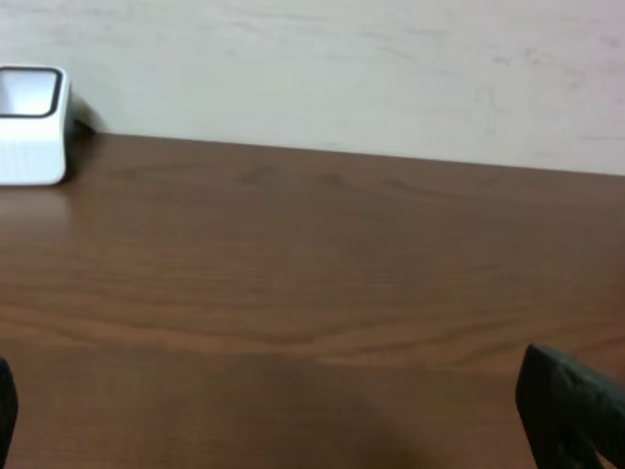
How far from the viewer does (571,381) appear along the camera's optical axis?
8.7 cm

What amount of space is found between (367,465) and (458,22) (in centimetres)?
47.6

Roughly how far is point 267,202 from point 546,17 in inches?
14.74

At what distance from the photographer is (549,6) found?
1.821ft

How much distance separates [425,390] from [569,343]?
0.130m

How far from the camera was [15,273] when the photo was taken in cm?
34.8

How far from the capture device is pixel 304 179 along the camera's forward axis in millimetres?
539

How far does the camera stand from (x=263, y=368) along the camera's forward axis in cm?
31.0

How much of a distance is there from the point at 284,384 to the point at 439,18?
0.440 metres

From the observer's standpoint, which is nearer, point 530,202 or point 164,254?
point 164,254

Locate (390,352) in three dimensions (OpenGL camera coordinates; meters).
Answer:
(0.051, -0.079, -0.338)

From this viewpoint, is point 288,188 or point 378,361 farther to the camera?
point 288,188

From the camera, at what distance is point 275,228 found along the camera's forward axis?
1.476ft

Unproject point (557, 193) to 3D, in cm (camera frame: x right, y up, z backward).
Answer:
(28.0, 4.8, -59.7)

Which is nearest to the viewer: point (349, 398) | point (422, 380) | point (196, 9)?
point (349, 398)

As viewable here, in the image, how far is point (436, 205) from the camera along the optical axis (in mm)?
530

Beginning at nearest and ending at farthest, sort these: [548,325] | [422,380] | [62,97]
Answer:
[422,380] → [548,325] → [62,97]

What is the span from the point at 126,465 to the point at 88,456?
0.021m

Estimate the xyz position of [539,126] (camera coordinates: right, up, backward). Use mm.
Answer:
(275, 132, -627)

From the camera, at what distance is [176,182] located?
0.499 meters

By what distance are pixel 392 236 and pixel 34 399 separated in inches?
12.49

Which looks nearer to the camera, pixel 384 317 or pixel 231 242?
pixel 384 317

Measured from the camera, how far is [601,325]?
39.7cm
